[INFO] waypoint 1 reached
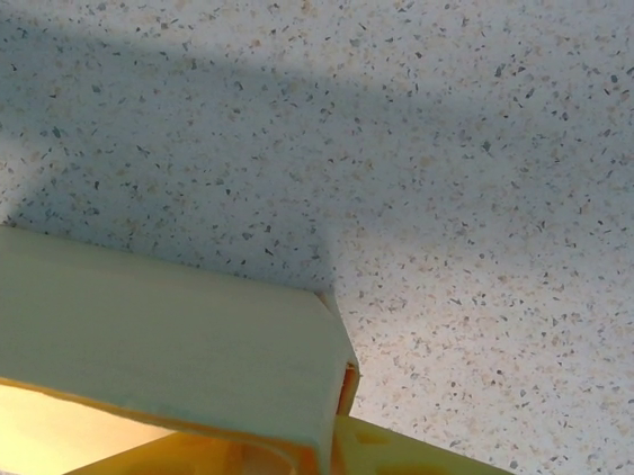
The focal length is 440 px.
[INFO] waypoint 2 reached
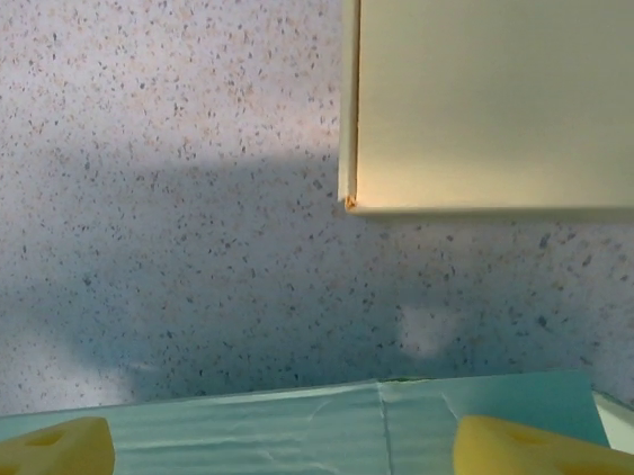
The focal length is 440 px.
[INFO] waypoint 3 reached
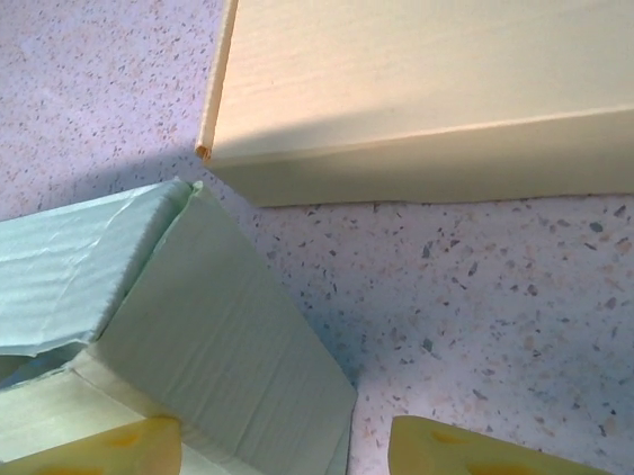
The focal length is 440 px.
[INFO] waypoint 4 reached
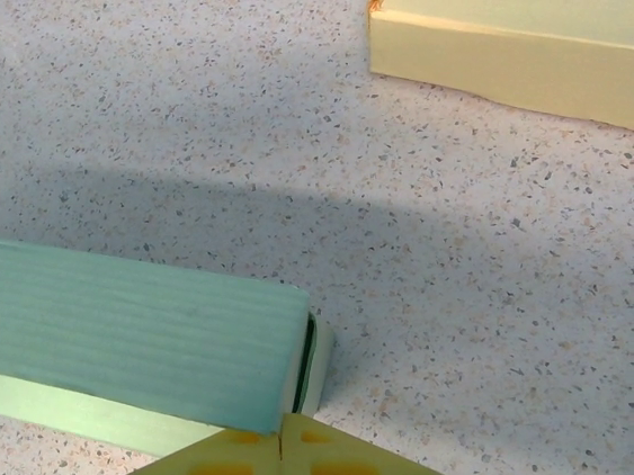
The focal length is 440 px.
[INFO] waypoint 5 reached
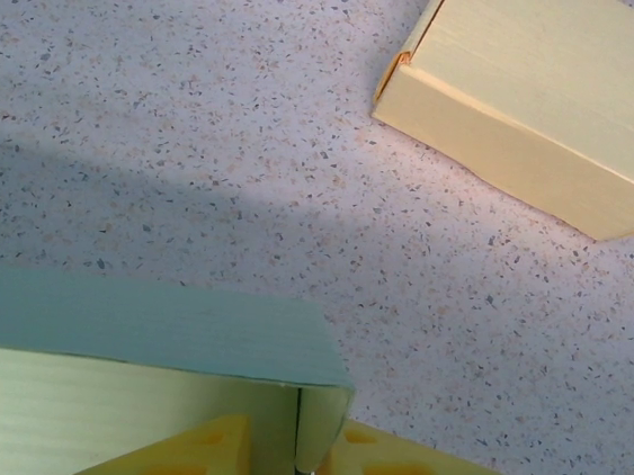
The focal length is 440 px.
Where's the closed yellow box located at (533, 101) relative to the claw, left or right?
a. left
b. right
b.
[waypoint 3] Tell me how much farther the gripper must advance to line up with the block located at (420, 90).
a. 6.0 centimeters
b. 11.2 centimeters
a.
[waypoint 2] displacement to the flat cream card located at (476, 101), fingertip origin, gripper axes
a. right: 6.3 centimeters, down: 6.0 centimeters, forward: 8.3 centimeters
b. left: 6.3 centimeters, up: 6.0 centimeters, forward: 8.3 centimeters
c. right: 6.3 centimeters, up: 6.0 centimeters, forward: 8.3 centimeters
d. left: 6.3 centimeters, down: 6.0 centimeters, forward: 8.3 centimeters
c.
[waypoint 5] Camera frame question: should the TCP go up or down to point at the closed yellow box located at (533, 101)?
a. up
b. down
a.
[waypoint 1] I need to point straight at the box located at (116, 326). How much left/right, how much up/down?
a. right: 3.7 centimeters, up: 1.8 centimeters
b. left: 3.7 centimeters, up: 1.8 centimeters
b.
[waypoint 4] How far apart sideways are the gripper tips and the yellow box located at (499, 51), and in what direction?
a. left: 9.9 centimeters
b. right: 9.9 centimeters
b.
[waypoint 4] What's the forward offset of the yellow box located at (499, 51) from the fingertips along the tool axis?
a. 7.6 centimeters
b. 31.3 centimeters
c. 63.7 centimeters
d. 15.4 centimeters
d.
